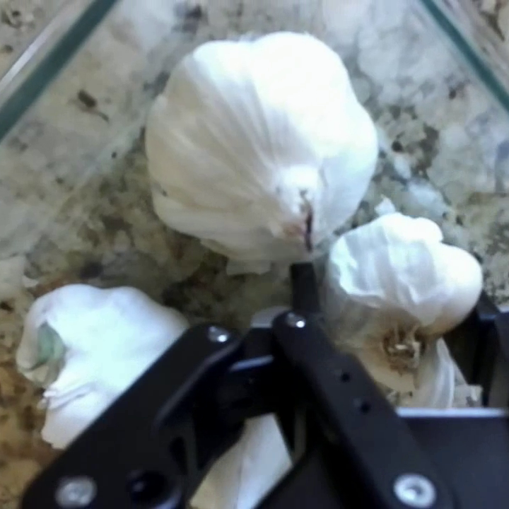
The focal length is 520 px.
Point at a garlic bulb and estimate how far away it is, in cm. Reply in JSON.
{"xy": [263, 133], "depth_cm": 12.0}
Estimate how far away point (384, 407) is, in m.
0.089
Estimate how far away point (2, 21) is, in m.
0.147
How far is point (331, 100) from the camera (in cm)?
12.8
